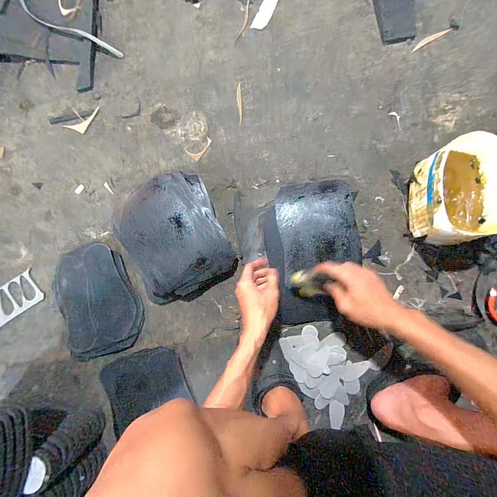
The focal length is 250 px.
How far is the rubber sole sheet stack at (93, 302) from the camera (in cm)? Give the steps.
Edge pixels: (83, 245), (113, 354)
Actual span ≈ 28.0 cm
Apparent span = √((113 - 83)² + (354 - 245)²) = 113 px
Depth = focal length · actual span / apparent span = 250 · 28.0 / 113 = 61.9 cm
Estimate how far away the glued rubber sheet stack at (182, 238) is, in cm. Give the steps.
Edge pixels: (144, 182), (204, 292)
Actual span ≈ 30.3 cm
Apparent span = √((204 - 144)² + (292 - 182)²) = 125 px
Depth = focal length · actual span / apparent span = 250 · 30.3 / 125 = 60.6 cm
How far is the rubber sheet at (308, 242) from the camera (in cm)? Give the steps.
Edge pixels: (315, 181), (314, 322)
Actual span ≈ 32.2 cm
Apparent span = √((315 - 314)² + (322 - 181)²) = 141 px
Depth = focal length · actual span / apparent span = 250 · 32.2 / 141 = 57.1 cm
